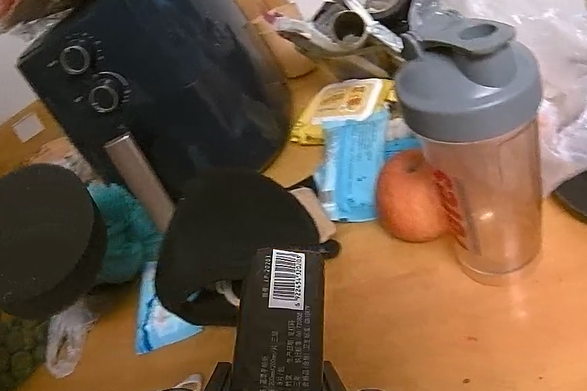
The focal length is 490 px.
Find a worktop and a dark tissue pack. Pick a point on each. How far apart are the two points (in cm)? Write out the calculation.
Worktop: pixel (570, 326), depth: about 28.6 cm
Dark tissue pack: pixel (278, 358), depth: about 12.4 cm
Gap across the image: about 20.4 cm
Depth gap = 28.6 - 12.4 = 16.2 cm
Straight-line distance = sqrt(gap across the image^2 + depth gap^2) = sqrt(20.4^2 + 16.2^2) = 26.0 cm
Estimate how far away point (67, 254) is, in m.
0.326
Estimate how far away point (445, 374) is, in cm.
31.1
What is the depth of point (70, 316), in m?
0.520
